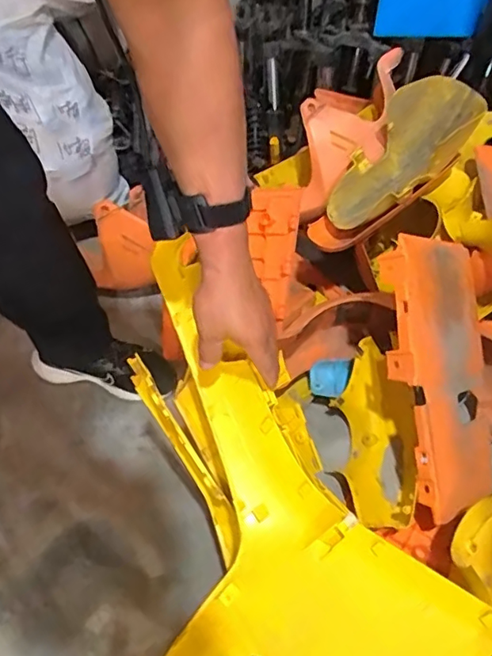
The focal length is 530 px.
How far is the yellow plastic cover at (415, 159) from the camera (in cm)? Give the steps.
Opposite edges: (450, 77), (349, 230)
Actual span ≈ 35.2 cm
Span in pixels = √((450 - 349)² + (230 - 77)²) = 183 px
Depth = focal length · actual span / span in pixels = 530 · 35.2 / 183 = 101.9 cm
